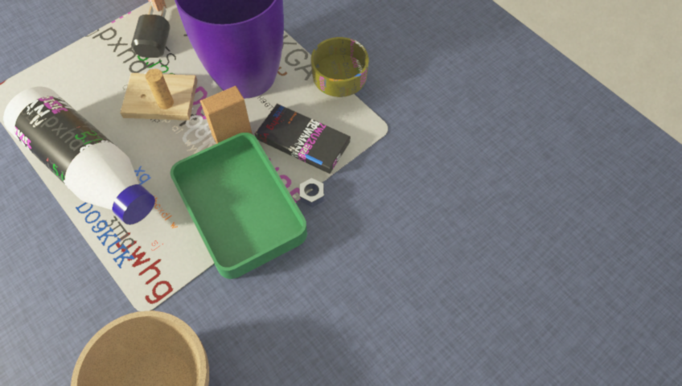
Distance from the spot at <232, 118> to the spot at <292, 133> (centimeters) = 5
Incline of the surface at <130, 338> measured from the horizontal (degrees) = 69
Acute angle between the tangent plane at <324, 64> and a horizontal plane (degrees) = 1
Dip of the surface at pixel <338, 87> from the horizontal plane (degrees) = 88
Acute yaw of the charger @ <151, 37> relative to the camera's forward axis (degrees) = 2
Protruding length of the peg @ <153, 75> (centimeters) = 4
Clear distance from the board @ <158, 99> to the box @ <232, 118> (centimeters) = 3
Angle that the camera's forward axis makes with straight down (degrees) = 28
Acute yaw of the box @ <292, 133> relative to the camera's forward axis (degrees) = 62
